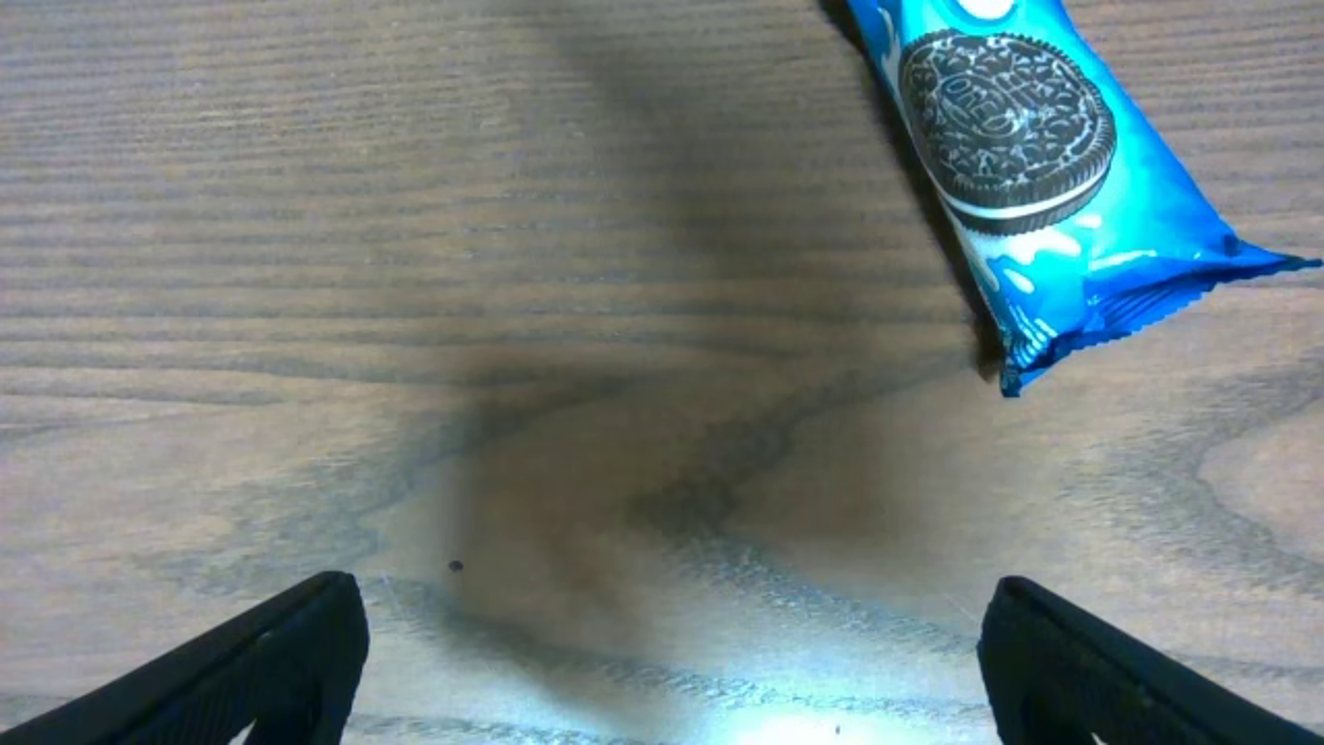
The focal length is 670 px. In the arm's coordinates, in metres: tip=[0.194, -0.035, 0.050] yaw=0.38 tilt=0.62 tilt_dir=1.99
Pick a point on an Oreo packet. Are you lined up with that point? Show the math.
Oreo packet: at (1101, 241)
Spot straight below the gripper: (673, 561)
Error right in the image ≈ 0.083 m
Error up in the image ≈ 0.065 m
Image right, in the arm's axes = (cos(yaw), sin(yaw)) = (cos(0.38), sin(0.38)) = (0.929, 0.371)
Image up, in the arm's axes = (-sin(yaw), cos(yaw)) = (-0.371, 0.929)
Move = error right · image right + error up · image up = 0.083 · (0.929, 0.371) + 0.065 · (-0.371, 0.929) = (0.053, 0.091) m
Goal = tip + move = (0.194, -0.035) + (0.053, 0.091) = (0.247, 0.056) m
Distance to move = √(0.053² + 0.091²) = 0.105 m
Lined up (within 0.02 m)? 0.105 ≥ 0.02, so no
